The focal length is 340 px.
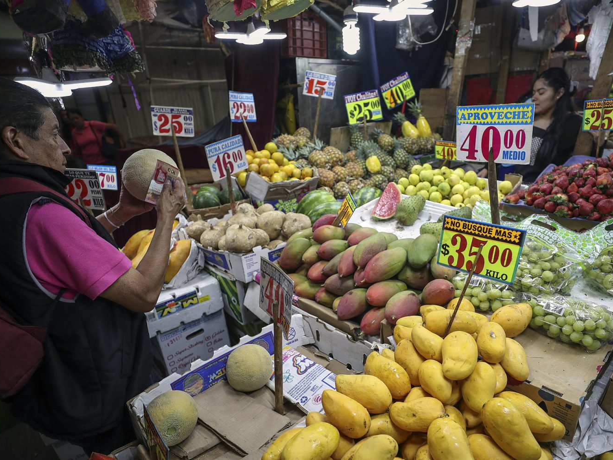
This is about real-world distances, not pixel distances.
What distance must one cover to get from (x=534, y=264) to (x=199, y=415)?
1699 millimetres

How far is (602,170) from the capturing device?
8.32ft

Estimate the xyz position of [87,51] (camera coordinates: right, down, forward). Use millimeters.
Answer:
(-1516, -1235, 2301)

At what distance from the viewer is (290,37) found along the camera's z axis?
559 centimetres

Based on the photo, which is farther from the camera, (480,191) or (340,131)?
(340,131)

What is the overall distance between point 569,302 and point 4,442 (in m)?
3.89

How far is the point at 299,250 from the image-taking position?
2.44m

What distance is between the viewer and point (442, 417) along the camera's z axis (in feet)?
3.44

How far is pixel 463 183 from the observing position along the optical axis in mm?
3538

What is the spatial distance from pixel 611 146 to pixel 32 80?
6173mm

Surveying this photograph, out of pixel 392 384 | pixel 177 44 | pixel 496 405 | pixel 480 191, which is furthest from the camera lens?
pixel 177 44

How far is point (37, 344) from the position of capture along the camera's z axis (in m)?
1.15

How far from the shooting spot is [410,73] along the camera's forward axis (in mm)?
6604

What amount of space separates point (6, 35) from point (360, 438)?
26.8 feet

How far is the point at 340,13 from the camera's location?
6.39 meters

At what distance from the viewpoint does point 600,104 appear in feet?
11.5

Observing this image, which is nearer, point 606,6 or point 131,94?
point 606,6

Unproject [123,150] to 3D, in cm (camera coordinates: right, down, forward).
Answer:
(-276, -120, 503)

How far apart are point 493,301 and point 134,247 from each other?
242cm

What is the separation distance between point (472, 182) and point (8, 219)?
3.72m

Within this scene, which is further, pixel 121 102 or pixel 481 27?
pixel 121 102

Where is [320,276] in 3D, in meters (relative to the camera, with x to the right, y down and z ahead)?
(0.09, 0.30, 2.26)

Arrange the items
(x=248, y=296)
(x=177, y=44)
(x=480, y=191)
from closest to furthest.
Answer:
(x=248, y=296) → (x=480, y=191) → (x=177, y=44)
